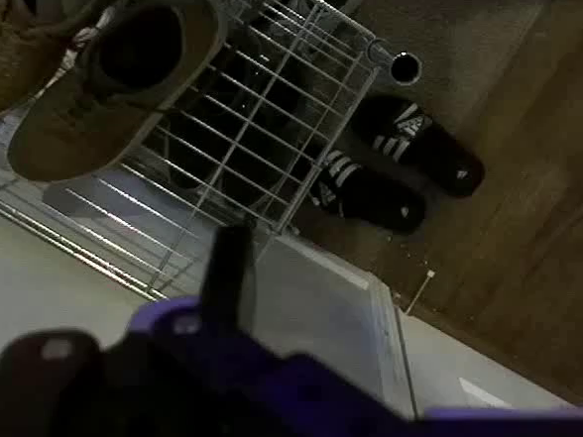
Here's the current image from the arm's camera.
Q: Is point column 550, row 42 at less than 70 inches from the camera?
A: Yes.
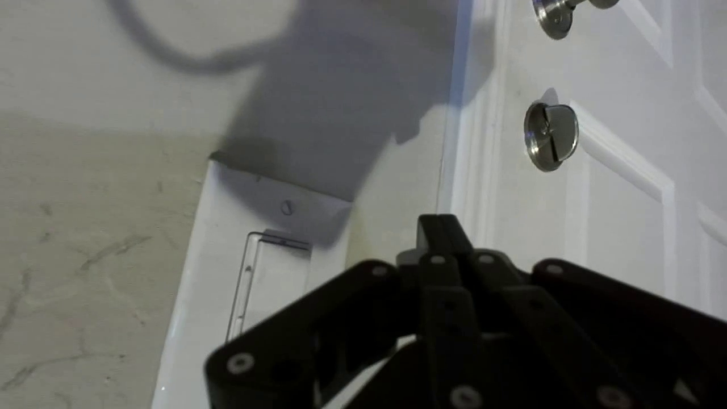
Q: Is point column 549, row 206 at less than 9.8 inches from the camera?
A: No.
